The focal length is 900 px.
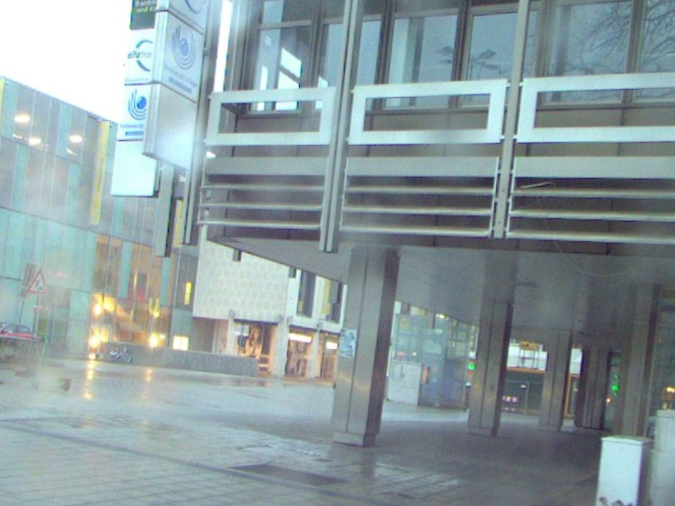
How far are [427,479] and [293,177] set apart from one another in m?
4.94

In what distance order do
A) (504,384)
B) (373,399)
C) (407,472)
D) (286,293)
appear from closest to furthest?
(407,472) < (373,399) < (504,384) < (286,293)

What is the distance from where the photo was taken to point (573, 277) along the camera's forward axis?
1543cm

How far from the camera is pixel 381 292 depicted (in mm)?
14522

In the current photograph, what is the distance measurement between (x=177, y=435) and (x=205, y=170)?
4.10 meters

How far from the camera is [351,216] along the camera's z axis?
47.3 feet

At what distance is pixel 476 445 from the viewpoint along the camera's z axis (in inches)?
666

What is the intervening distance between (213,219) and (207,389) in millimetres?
16093

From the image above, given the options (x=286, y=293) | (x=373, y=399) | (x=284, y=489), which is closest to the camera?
(x=284, y=489)

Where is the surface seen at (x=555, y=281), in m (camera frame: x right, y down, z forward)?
(3.85, 0.52, 16.44)

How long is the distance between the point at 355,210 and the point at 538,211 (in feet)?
8.59

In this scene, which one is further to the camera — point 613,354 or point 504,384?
point 613,354

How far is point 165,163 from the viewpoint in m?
13.8

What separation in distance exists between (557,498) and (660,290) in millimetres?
5491

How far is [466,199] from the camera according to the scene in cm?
1370

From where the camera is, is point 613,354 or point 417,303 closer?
point 417,303

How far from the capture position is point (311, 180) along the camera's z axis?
1484 cm

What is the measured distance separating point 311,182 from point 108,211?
192 feet

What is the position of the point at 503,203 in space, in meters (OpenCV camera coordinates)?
(2.19, -0.61, 12.33)

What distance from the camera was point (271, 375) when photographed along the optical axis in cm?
7475

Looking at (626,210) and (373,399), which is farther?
(373,399)

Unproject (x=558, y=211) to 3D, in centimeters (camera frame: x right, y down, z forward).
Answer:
(288, -50, 1227)

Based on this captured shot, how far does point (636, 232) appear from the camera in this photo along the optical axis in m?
12.6
